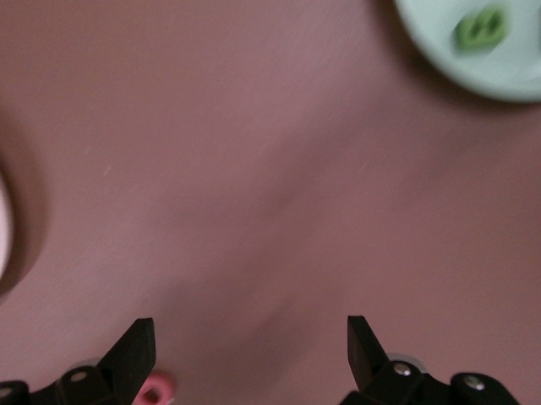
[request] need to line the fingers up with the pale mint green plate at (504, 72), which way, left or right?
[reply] right
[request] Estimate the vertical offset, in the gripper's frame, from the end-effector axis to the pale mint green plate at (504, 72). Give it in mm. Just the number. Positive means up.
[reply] 144
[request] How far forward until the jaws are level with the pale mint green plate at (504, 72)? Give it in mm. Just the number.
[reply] 79
